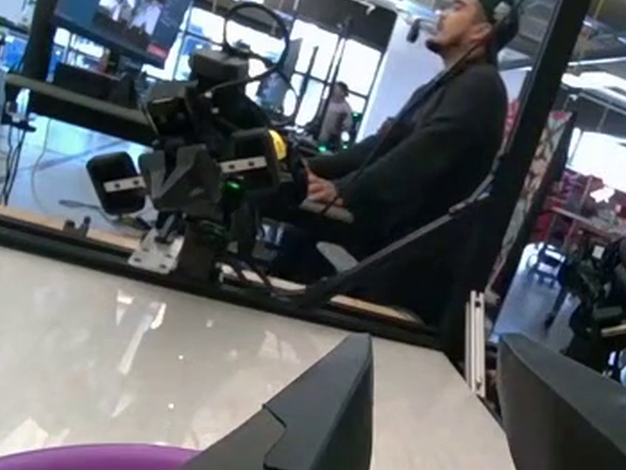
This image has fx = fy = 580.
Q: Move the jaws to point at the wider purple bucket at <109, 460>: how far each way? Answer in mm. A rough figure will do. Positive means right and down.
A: -84, 47
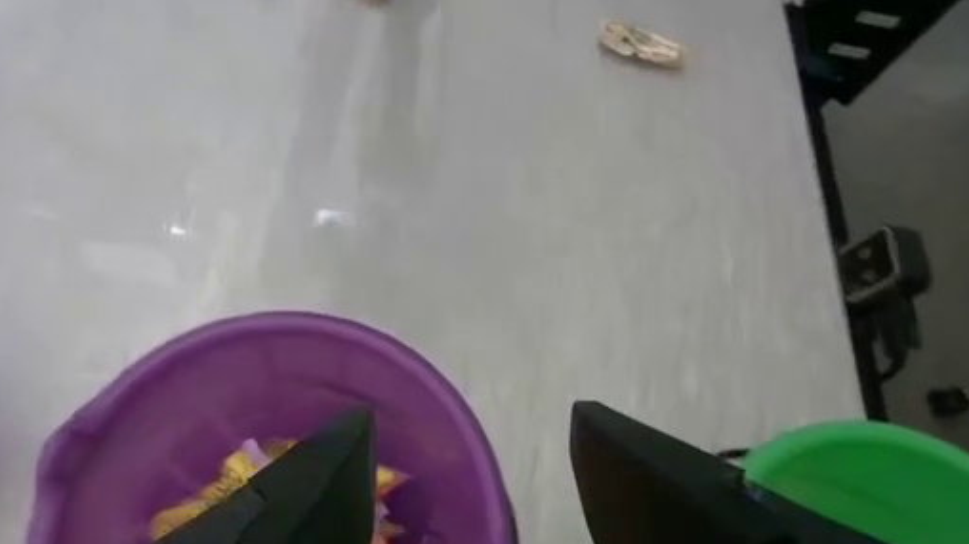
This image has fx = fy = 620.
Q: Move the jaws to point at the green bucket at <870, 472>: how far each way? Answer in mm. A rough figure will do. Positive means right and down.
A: 187, 92
